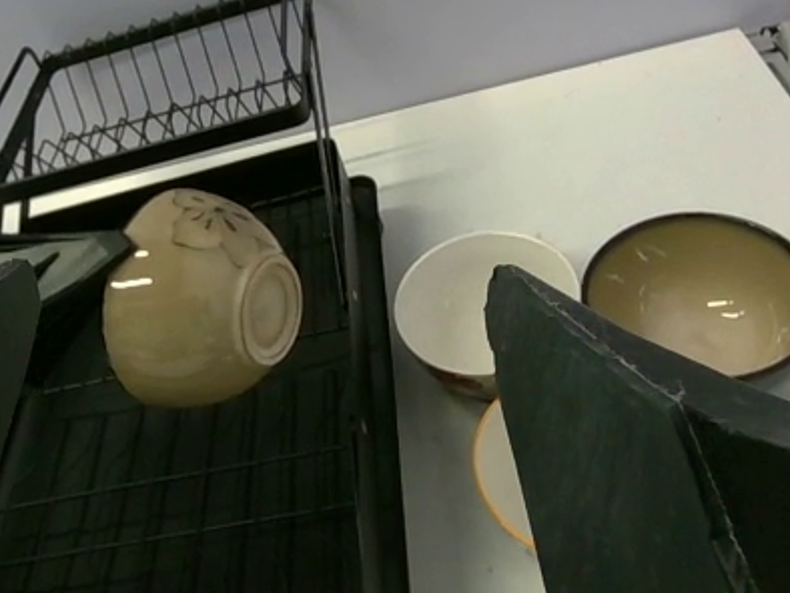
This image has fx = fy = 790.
what's the forward distance to the white bowl at pixel column 494, row 457 from the fingertips along the gripper's pointing direction
Use inches. Return JSON. -> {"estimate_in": 3.3}
distance left right from fingers to the tan dark-rimmed bowl at pixel column 712, row 287 (inches)? Return JSON. Count right as positive. -> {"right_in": 10.4}
How far do the fingertips need to slide left or right to match up with the white bowl at pixel column 494, row 457 (inches)? Return JSON. Use signs: + is right. -> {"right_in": 4.8}
How far is the tan dark-rimmed bowl at pixel column 712, row 287 beyond where the jaws currently end, along the gripper axis (inches)? Return JSON. -> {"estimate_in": 7.0}
